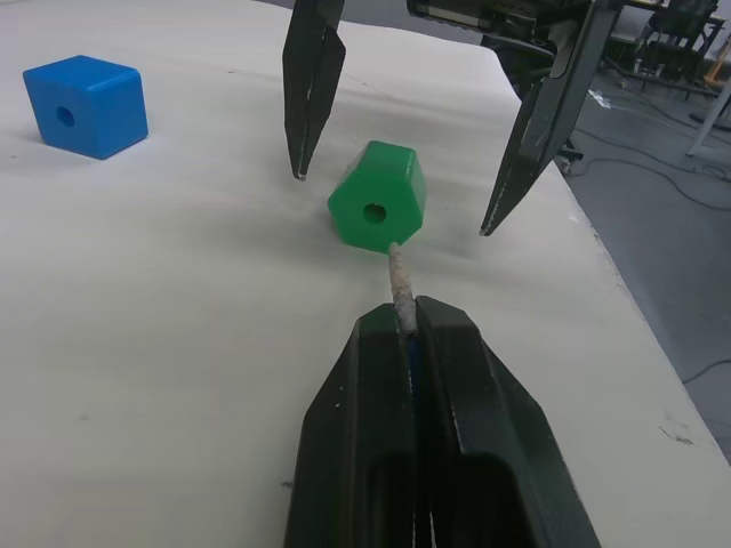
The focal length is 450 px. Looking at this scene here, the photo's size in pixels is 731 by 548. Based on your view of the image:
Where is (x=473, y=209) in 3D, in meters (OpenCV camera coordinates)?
(0.046, -0.027, 0.193)

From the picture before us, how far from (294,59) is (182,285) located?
8.7 cm

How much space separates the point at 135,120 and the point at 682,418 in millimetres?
219

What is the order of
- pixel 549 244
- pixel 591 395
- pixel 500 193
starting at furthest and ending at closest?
1. pixel 549 244
2. pixel 500 193
3. pixel 591 395

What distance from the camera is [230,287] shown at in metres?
0.132

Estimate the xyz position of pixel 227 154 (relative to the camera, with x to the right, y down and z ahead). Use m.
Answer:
(-0.061, -0.052, 0.199)

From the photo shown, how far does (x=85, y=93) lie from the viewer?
0.161 m

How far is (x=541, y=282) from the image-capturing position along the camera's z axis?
158mm

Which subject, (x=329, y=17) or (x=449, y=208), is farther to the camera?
(x=449, y=208)

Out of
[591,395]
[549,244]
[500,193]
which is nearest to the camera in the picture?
[591,395]

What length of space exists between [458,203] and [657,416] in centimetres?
10.9

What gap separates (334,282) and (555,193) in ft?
0.450

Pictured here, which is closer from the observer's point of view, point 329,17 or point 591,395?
point 591,395

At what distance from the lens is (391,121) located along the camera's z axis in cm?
26.2

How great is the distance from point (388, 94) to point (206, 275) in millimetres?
218

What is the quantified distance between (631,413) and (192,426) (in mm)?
110

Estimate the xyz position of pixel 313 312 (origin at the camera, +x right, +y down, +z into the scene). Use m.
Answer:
(-0.015, 0.011, 0.129)

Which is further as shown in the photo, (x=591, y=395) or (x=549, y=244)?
(x=549, y=244)

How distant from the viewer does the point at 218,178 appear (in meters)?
0.180

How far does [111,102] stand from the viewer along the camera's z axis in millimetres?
171

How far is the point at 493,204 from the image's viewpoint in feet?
0.492

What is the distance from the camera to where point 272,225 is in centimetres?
16.0

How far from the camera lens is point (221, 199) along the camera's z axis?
0.169 metres
